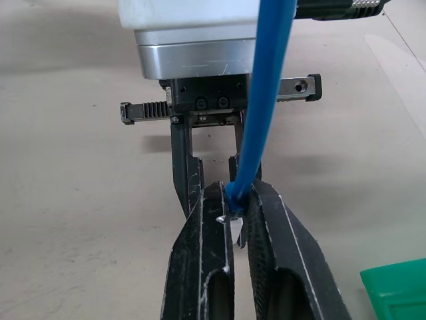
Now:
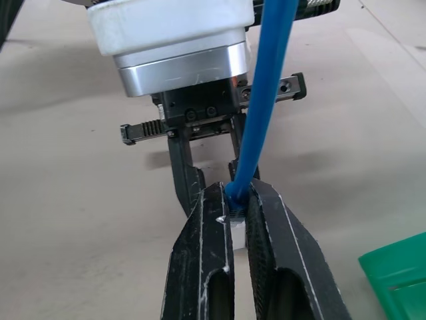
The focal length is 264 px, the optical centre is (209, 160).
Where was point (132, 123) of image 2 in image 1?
[133, 101]
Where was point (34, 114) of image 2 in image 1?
[30, 77]
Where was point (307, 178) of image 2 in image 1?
[311, 182]
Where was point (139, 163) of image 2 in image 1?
[139, 145]
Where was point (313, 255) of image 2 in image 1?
on the gripper
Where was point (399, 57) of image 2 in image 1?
[413, 71]
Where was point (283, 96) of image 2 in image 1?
[298, 96]
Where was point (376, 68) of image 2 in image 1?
[390, 79]
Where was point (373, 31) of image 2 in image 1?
[391, 40]
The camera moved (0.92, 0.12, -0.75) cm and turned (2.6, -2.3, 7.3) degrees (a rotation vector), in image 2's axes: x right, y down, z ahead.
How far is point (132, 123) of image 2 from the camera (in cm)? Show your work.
Match in image 1: (133, 101)
Lens distortion: small
With the camera's turn undone = (133, 101) rotated by (-2.6, 2.3, -7.3) degrees = (139, 123)
Shift in x = 139 - 132 = 7 px, too small to triangulate
Depth ≈ 20.2 cm
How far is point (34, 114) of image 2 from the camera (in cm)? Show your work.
Match in image 1: (30, 77)
Lens distortion: small
With the camera's turn undone = (30, 77) rotated by (-2.6, 2.3, -7.3) degrees = (39, 114)
Shift in x = 39 - 34 = 5 px, too small to triangulate
Depth ≈ 21.3 cm
